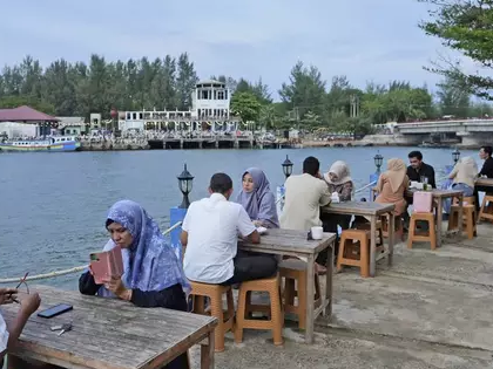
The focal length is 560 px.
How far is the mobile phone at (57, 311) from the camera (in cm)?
222.5
